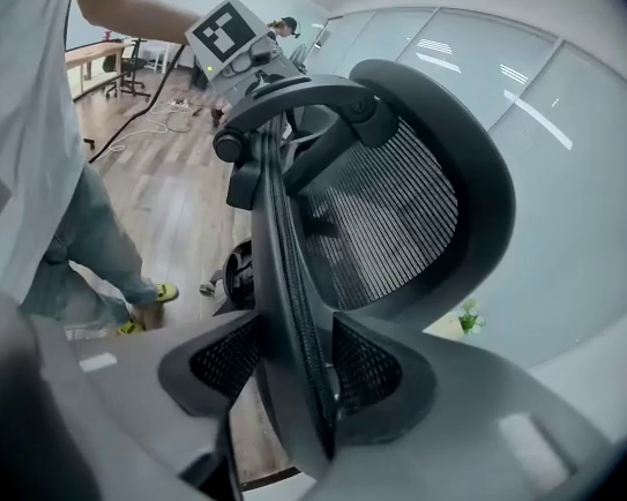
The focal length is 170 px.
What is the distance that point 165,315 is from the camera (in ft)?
2.321

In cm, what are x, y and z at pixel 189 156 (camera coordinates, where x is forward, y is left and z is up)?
(123.3, 112.7, 84.1)

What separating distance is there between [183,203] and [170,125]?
120.3 centimetres

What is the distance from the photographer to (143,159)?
3.095ft

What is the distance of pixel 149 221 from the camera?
836 millimetres

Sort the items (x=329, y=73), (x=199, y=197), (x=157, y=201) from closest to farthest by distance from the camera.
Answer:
(x=157, y=201), (x=199, y=197), (x=329, y=73)

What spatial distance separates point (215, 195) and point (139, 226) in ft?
2.002

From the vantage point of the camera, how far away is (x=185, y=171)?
114.6cm

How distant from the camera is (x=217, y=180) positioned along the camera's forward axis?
129.8 centimetres

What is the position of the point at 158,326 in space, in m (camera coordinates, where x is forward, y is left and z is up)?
(0.662, 0.754, -0.402)

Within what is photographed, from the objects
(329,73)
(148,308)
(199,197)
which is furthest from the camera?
(329,73)

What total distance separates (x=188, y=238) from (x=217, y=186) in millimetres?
560

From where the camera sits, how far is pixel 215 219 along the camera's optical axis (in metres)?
1.130

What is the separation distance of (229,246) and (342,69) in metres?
2.384

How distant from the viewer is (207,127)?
154.7 cm

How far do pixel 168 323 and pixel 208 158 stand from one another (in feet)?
4.711

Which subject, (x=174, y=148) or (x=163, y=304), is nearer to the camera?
(x=163, y=304)

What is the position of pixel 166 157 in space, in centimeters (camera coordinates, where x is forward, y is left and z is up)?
(108.7, 126.8, 77.9)

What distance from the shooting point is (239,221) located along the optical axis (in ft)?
4.075

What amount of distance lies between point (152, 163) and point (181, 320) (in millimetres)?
1266

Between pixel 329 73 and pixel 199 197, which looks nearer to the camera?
pixel 199 197

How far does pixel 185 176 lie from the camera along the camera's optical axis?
1131mm
